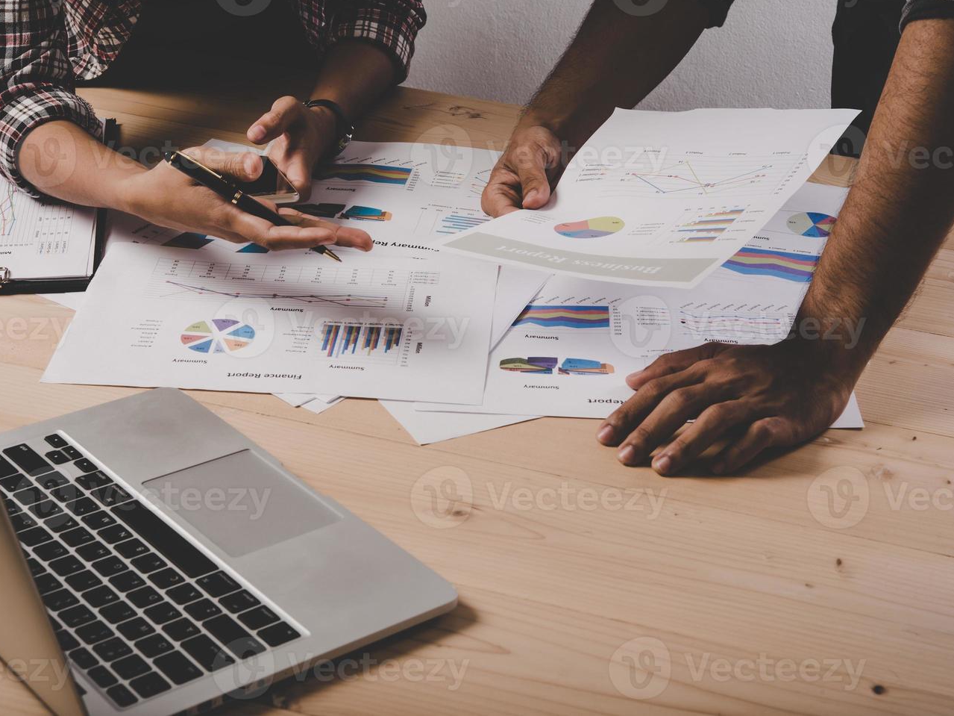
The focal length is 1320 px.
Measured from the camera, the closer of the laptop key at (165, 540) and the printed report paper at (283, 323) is the laptop key.
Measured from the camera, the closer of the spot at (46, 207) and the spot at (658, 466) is the spot at (658, 466).
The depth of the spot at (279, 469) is 82.2 cm.
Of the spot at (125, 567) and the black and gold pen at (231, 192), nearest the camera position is the spot at (125, 567).
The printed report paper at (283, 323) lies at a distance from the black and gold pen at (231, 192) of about 11.9 cm.
